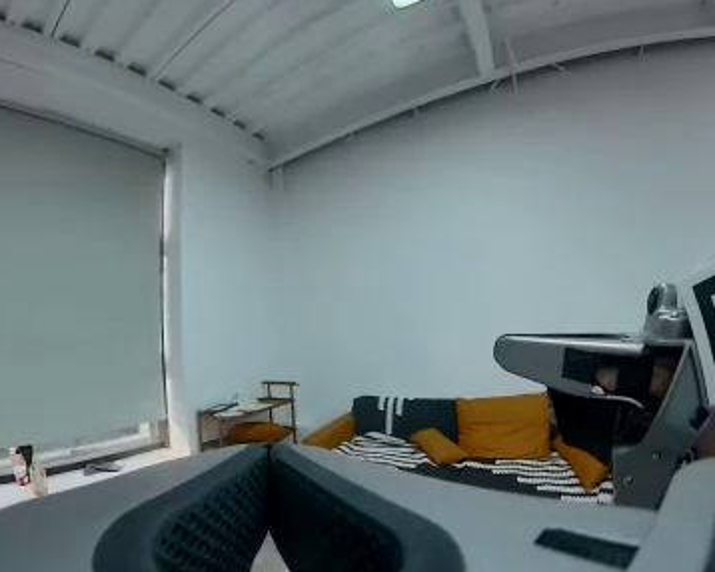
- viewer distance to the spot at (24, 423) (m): 0.941
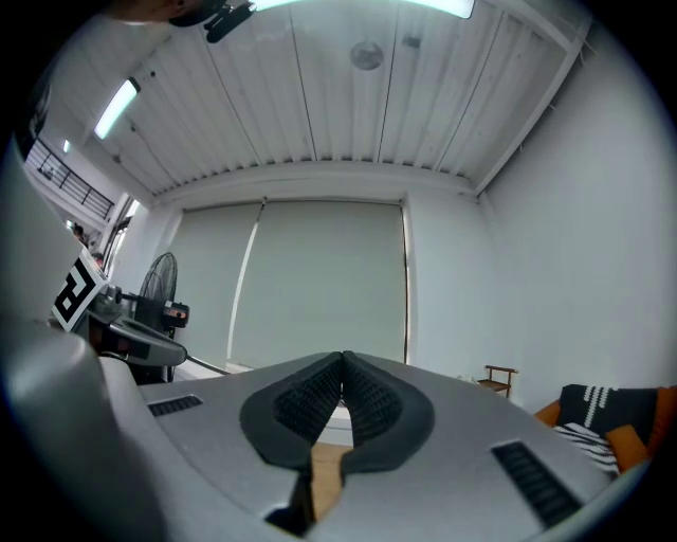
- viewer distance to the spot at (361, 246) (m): 1.867
